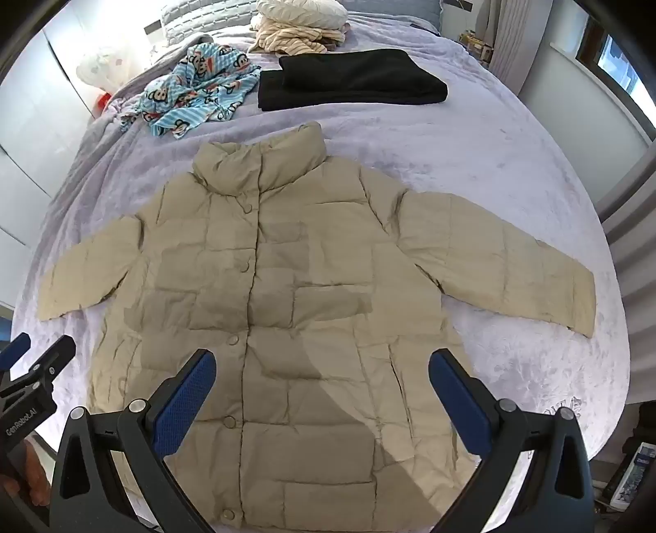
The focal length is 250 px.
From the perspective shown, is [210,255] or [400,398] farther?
[210,255]

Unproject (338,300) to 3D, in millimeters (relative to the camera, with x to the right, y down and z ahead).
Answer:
(20, 27, 318)

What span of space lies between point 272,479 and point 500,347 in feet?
1.158

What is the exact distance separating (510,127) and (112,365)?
1.065 metres

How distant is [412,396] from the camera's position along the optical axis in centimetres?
26.3

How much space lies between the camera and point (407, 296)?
309 millimetres

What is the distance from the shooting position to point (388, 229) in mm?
344

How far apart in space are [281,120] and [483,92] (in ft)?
2.401

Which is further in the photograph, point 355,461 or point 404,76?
point 404,76

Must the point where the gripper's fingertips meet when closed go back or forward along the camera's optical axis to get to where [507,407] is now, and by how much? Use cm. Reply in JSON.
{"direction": "back", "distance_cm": 7.0}

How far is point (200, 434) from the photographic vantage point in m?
0.241

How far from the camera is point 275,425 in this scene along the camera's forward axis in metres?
0.253

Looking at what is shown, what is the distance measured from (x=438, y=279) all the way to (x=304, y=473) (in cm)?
29.6

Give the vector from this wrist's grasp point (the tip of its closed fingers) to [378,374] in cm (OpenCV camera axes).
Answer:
(6.7, 7.7, 15.1)

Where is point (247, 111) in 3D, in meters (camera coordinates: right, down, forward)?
(-0.183, -0.415, 0.504)

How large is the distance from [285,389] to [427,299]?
20.9 centimetres

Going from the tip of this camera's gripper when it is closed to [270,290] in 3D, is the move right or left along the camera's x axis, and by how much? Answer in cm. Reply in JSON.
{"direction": "left", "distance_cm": 6.9}

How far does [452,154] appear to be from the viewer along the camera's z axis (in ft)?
1.402

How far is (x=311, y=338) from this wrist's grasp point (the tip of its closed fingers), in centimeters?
17.7

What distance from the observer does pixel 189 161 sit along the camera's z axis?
1.470 feet

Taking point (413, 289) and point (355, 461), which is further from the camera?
point (413, 289)

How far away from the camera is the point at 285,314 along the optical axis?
1.042ft

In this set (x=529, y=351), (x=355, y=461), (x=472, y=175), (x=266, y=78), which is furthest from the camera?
(x=266, y=78)

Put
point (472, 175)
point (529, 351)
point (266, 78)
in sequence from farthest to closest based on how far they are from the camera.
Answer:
point (266, 78) > point (472, 175) > point (529, 351)

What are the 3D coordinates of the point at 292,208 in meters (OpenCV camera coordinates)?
(-0.045, -0.110, 0.377)

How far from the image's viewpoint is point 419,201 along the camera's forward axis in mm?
349

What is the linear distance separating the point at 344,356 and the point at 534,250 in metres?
0.381
